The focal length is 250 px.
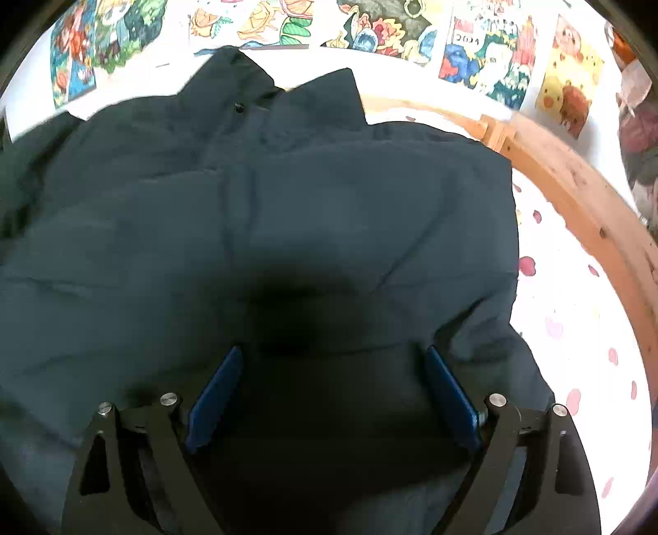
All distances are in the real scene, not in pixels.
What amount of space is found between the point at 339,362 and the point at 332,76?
0.288m

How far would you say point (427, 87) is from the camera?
1.378 ft

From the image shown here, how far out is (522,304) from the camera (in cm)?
16.0

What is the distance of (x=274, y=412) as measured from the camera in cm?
9.3

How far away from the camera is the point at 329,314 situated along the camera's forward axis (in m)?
0.117

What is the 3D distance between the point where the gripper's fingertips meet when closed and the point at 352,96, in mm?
259

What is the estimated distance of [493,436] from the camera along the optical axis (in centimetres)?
5.2

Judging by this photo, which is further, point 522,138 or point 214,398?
point 522,138

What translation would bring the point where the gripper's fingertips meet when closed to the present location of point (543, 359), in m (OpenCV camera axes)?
(0.153, 0.022, 0.003)

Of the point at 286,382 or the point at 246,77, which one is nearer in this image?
the point at 286,382

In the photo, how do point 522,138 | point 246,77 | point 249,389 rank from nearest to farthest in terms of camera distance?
point 249,389 → point 246,77 → point 522,138

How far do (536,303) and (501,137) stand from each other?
473mm

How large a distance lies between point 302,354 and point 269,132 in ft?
0.761

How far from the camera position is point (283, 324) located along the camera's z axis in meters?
0.115

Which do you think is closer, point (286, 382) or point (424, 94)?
point (286, 382)

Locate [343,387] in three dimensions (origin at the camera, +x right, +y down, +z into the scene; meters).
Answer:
(0.005, 0.046, 0.103)

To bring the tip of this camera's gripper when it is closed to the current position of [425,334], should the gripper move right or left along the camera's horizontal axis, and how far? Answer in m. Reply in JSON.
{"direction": "right", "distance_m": 0.045}

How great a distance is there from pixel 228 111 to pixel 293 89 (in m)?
0.079

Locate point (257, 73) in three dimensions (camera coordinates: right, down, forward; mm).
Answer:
(-95, -262, 240)

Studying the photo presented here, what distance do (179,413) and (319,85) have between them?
0.309 m

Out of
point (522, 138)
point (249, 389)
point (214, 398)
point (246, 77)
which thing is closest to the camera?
point (214, 398)

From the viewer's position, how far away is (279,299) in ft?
0.388

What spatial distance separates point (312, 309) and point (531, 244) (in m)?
0.224

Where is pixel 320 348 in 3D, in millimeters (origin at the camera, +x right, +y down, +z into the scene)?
(-5, 31, 113)

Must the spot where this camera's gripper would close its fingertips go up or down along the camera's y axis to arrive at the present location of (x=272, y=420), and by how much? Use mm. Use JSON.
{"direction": "down", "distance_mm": 21}

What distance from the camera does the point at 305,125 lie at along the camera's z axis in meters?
0.236

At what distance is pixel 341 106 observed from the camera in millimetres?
232
